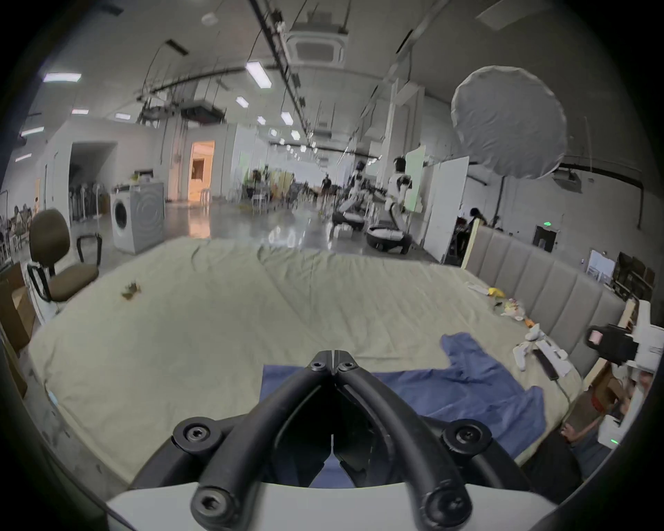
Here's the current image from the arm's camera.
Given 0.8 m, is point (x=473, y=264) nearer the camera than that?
no
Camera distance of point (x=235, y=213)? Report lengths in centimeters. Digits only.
461.5
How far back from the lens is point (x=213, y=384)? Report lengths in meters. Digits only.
0.281
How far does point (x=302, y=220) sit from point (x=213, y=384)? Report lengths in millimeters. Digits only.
4649
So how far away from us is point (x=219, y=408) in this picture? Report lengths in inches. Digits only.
9.5
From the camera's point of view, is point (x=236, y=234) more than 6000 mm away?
no
